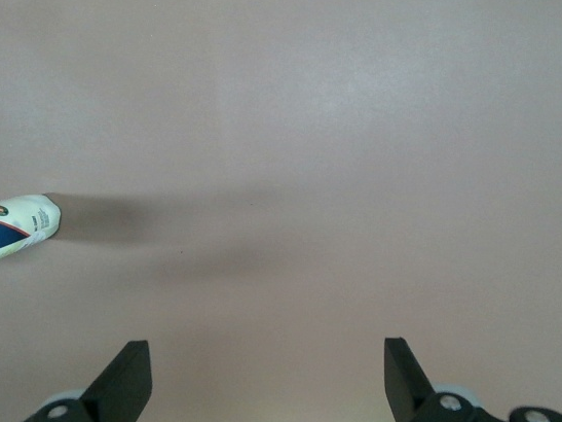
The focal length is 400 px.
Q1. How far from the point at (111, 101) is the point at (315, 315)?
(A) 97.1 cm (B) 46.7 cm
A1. B

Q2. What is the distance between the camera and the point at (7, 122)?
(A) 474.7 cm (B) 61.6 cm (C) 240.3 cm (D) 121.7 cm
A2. B

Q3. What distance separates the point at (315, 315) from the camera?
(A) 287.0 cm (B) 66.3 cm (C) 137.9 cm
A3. B

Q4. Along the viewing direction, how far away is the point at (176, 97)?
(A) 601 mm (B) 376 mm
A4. A

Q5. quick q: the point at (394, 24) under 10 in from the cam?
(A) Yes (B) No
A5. B

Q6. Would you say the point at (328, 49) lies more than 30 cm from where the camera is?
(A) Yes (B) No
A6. A

